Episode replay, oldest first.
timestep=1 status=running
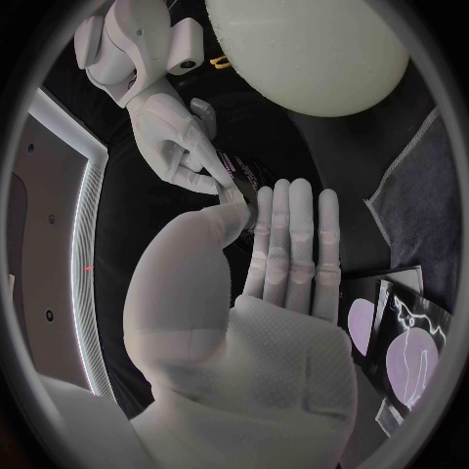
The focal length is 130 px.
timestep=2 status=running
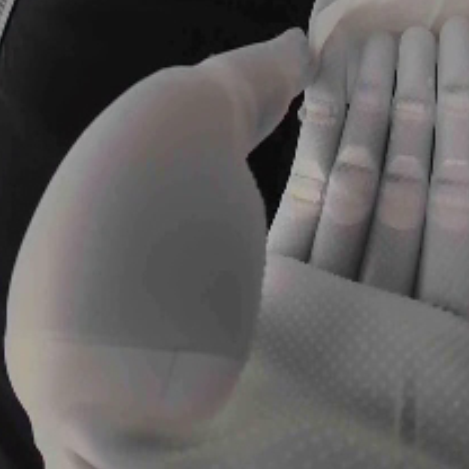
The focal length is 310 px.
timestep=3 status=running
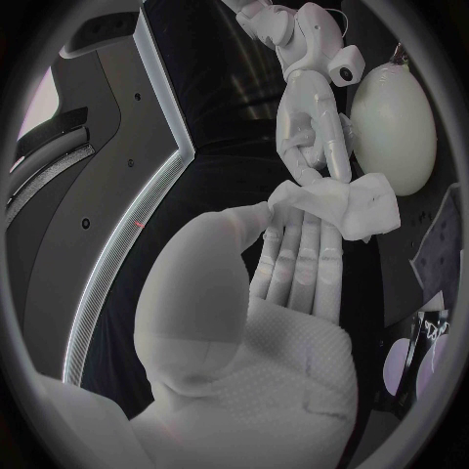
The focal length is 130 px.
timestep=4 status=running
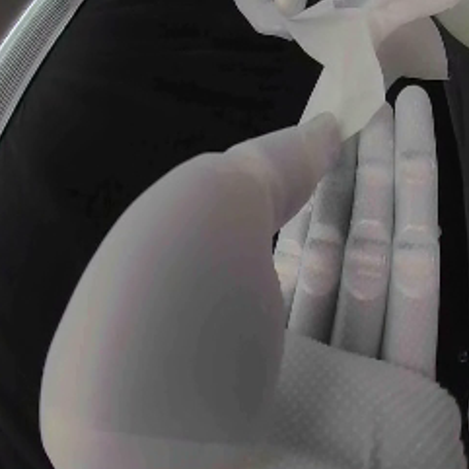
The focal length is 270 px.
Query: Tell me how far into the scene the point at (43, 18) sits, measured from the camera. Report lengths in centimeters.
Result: 89.2 centimeters
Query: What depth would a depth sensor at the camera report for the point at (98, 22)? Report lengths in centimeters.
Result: 95.7 centimeters
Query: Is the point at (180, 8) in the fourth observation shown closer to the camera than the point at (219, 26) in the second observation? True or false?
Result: False
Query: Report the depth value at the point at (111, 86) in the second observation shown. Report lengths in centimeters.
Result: 69.6 centimeters
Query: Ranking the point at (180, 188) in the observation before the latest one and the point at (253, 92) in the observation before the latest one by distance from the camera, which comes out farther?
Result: The point at (180, 188) in the observation before the latest one
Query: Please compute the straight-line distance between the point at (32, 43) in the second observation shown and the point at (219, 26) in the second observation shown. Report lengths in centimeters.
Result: 70.8 centimeters
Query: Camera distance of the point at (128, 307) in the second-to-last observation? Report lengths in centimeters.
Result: 69.3 centimeters
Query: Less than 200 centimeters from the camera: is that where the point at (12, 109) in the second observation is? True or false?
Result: True
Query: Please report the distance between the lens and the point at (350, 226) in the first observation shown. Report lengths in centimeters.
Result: 18.1 centimeters
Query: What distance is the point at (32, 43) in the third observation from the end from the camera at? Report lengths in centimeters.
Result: 82.0 centimeters
